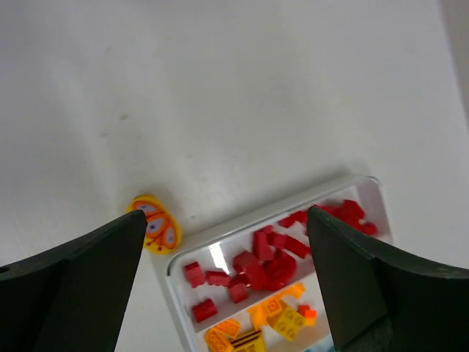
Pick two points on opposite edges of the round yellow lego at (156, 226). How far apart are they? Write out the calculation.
Actual size ≈ 6.2 cm
Opposite edges: (142, 195), (168, 252)
Size in pixels = √((168 − 142)² + (252 − 195)²) = 63 px
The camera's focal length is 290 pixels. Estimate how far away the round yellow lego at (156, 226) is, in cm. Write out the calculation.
Distance from the camera = focal length × actual size ÷ size in pixels = 290 × 6.2 ÷ 63 = 28.5 cm
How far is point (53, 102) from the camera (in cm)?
27.8
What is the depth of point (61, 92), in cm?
28.0
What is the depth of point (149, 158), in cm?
30.7
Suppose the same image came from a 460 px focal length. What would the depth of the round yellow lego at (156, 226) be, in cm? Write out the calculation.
Distance from the camera = focal length × actual size ÷ size in pixels = 460 × 6.2 ÷ 63 = 45.3 cm
